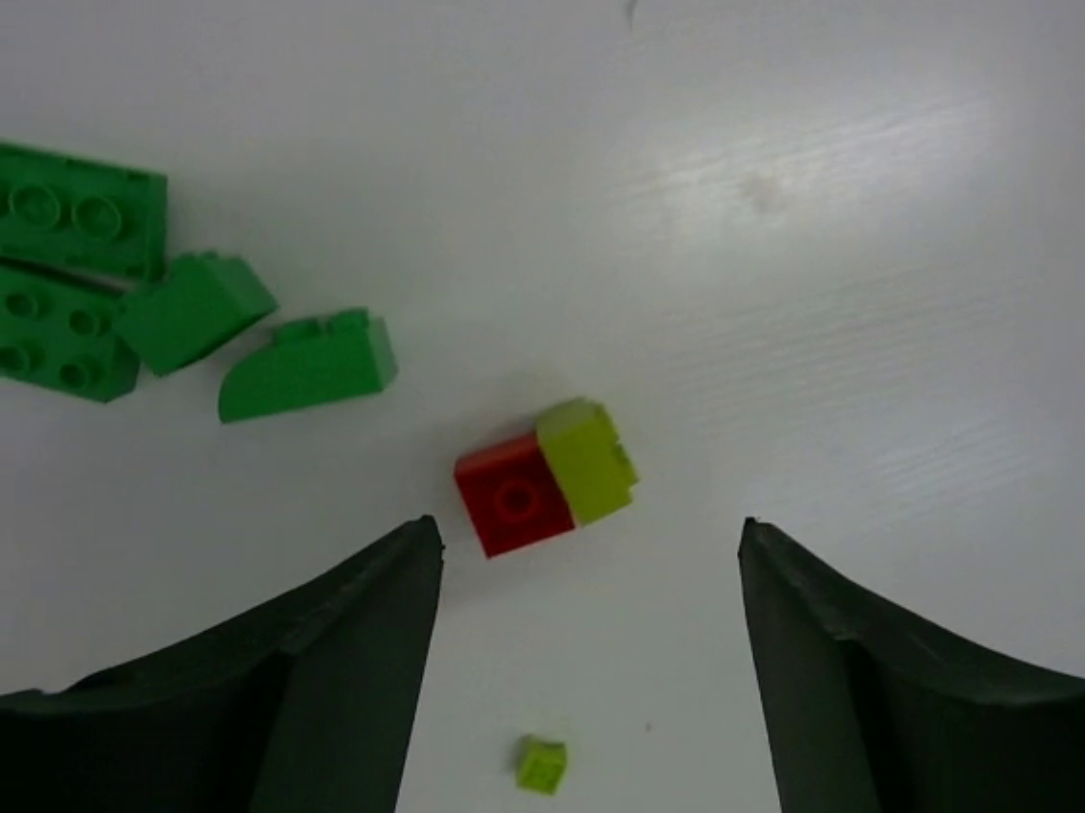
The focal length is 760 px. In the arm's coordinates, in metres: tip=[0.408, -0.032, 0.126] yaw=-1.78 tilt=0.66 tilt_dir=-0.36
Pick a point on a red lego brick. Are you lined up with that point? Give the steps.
Red lego brick: pixel (519, 510)
Going straight down, the gripper lands at: (565, 445)
Error right in the image ≈ -0.016 m
Error up in the image ≈ -0.023 m
Image right, in the arm's axes = (cos(yaw), sin(yaw)) = (cos(-1.78), sin(-1.78)) = (-0.208, -0.978)
Image up, in the arm's axes = (-sin(yaw), cos(yaw)) = (0.978, -0.208)
Move = error right · image right + error up · image up = -0.016 · (-0.208, -0.978) + (-0.023) · (0.978, -0.208) = (-0.019, 0.020) m
Goal = tip + move = (0.408, -0.032) + (-0.019, 0.020) = (0.389, -0.012) m
Length of the move = √((-0.019)² + 0.020²) = 0.028 m
Lined up (within 0.02 m)? 0.028 ≥ 0.02, so no
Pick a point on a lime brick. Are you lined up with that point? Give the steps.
Lime brick: pixel (578, 435)
Going straight down, the gripper lands at: (565, 445)
Error right in the image ≈ 0.004 m
Error up in the image ≈ 0.003 m
Image right, in the arm's axes = (cos(yaw), sin(yaw)) = (cos(-1.78), sin(-1.78)) = (-0.208, -0.978)
Image up, in the arm's axes = (-sin(yaw), cos(yaw)) = (0.978, -0.208)
Move = error right · image right + error up · image up = 0.004 · (-0.208, -0.978) + 0.003 · (0.978, -0.208) = (0.002, -0.005) m
Goal = tip + move = (0.408, -0.032) + (0.002, -0.005) = (0.410, -0.037) m
Length of the move = √(0.002² + (-0.005)²) = 0.005 m
Lined up (within 0.02 m)? 0.005 < 0.02, so yes
